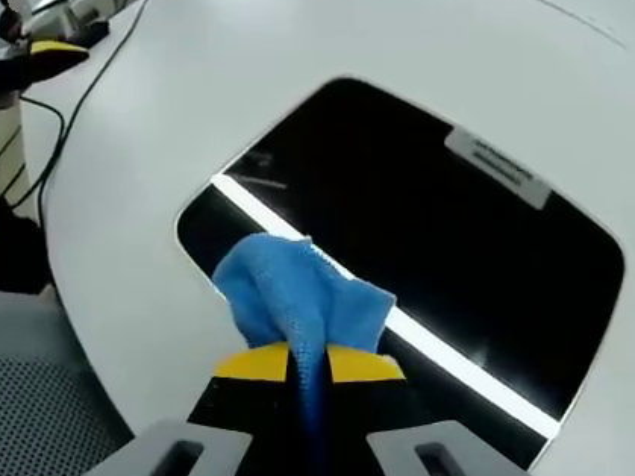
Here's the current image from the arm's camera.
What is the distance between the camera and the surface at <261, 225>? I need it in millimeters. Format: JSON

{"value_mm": 165}

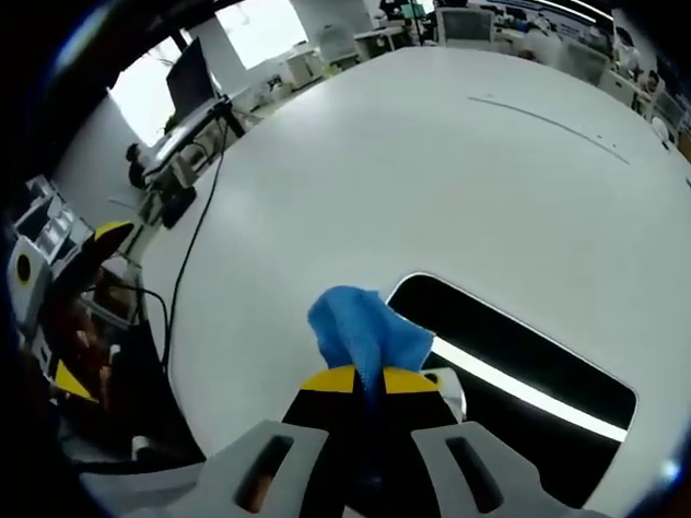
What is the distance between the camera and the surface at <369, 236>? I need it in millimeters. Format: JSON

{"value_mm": 184}

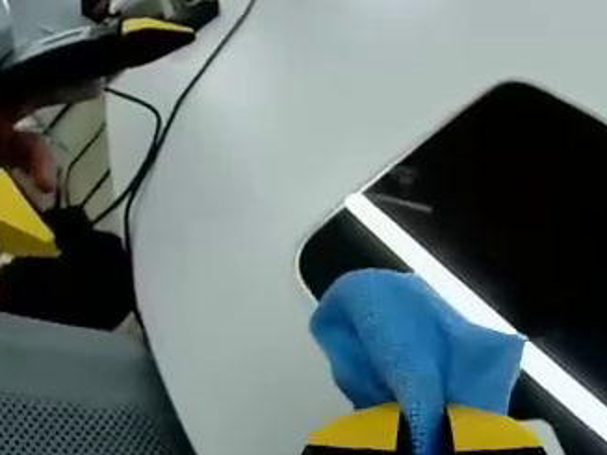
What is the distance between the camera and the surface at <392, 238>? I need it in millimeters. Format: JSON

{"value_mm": 166}

